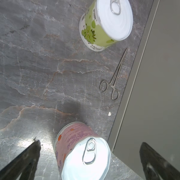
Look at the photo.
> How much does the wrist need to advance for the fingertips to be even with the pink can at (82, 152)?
Roughly 0.022 meters.
